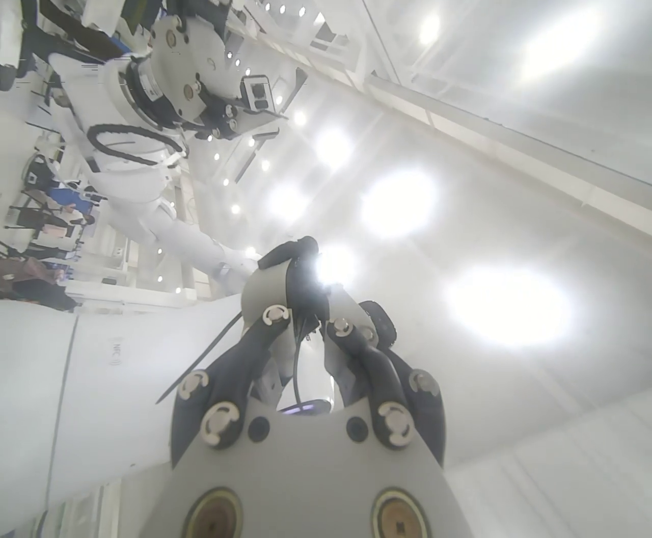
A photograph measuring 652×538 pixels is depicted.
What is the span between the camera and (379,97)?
494.3cm

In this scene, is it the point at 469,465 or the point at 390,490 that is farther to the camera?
the point at 469,465

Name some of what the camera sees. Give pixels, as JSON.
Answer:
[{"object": "zip tie", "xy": [203, 356]}]

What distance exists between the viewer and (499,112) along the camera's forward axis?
3.92 m

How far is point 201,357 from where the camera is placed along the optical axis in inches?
13.16

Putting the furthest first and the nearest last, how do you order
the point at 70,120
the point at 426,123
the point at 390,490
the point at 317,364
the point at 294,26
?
the point at 294,26 → the point at 426,123 → the point at 317,364 → the point at 70,120 → the point at 390,490

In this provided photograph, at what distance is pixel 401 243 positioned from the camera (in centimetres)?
475.3

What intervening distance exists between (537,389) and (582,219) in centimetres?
298.2

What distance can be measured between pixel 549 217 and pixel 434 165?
2142mm

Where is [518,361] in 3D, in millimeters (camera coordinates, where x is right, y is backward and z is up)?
(3617, -4019, -1664)

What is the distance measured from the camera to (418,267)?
15.129ft

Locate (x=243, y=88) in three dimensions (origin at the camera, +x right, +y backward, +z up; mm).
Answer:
(-86, -279, 219)

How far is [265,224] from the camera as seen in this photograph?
591.8 centimetres

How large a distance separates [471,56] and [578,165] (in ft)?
8.55

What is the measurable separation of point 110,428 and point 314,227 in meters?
5.32

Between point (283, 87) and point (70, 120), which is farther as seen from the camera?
point (283, 87)

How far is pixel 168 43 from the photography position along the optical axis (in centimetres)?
19.3

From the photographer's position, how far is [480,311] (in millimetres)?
4226
